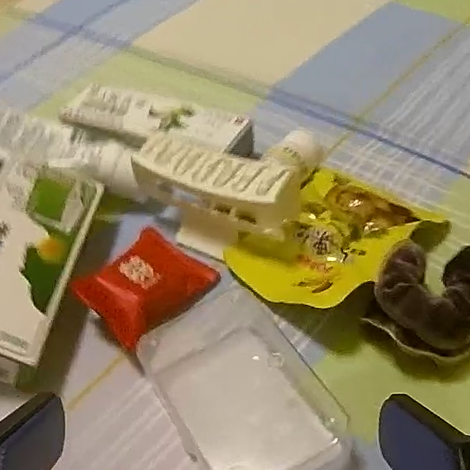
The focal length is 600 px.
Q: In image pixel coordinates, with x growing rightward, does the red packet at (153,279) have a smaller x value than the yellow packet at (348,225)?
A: Yes.
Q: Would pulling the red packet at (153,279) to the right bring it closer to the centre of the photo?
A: Yes.
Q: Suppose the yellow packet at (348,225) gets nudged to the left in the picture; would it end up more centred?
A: Yes.
